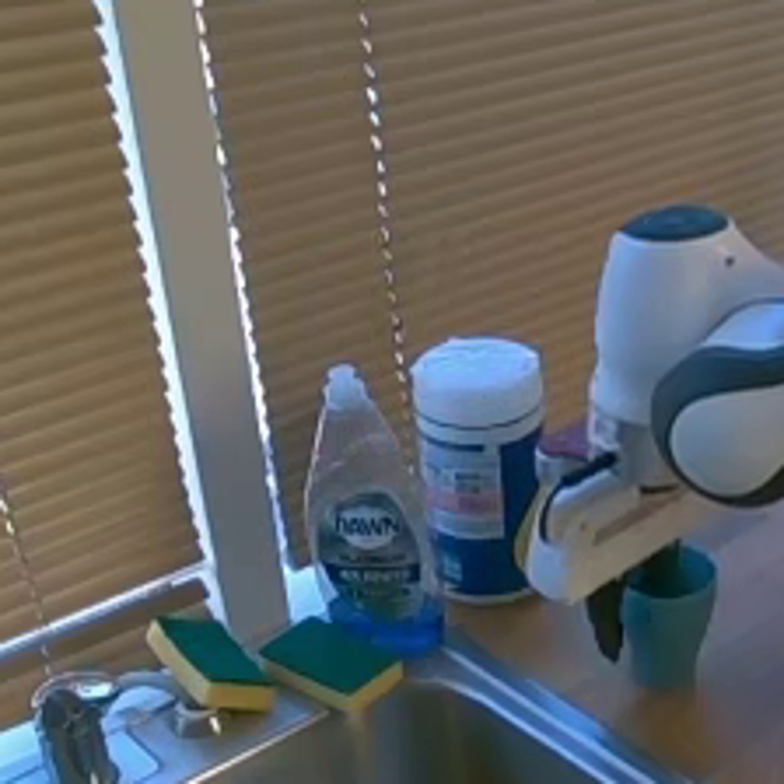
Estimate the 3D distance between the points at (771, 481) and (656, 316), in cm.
14.2
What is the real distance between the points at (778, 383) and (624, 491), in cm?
20.0
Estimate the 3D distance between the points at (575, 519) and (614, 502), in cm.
3.5
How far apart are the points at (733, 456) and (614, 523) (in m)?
0.182
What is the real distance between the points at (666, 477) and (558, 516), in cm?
7.9
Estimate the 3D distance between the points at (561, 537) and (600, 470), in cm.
5.2
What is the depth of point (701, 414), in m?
0.798
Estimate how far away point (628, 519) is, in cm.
97.5
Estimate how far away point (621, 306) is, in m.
0.886
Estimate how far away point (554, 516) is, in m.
0.927
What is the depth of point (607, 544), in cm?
96.4
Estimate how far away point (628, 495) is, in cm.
95.5
